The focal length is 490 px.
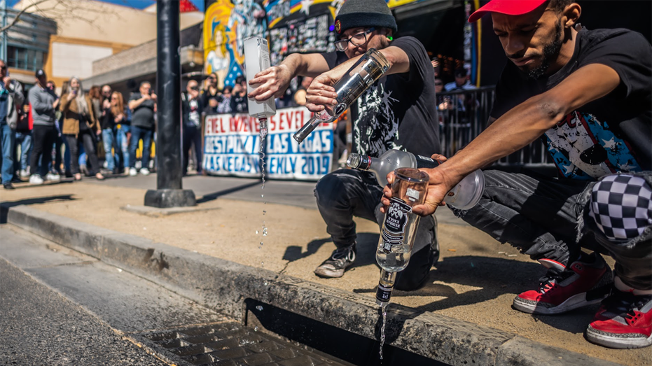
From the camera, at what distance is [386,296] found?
76.9 inches

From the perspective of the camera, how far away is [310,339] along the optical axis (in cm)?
268

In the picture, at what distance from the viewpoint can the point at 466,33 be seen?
923cm

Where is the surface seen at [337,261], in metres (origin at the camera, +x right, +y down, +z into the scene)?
(0.07, 0.50, 3.14)

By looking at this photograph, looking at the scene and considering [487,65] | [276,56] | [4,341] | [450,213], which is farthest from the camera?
[276,56]

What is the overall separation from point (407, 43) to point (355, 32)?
0.34m

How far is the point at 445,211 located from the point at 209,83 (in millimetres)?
7515

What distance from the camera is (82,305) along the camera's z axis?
293 centimetres

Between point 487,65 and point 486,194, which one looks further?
point 487,65

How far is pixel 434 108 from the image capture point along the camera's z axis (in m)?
2.96

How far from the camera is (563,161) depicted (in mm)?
2494

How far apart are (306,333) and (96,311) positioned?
4.02 feet

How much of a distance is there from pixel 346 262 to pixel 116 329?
4.57 ft

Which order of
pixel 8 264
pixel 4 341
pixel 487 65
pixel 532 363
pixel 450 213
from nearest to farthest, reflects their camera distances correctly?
1. pixel 532 363
2. pixel 4 341
3. pixel 8 264
4. pixel 450 213
5. pixel 487 65

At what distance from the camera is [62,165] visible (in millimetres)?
14938

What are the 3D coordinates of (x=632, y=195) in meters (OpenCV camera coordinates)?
(1.08, 0.04, 1.73)

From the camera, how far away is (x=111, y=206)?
634cm

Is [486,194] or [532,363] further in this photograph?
[486,194]

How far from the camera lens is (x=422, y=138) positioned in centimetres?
289

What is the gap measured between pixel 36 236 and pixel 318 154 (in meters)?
4.69

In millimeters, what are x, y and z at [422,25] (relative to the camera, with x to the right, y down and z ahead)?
(1994, -3250, 10164)

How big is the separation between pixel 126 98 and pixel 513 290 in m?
28.7

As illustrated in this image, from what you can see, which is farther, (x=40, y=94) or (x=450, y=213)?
(x=40, y=94)
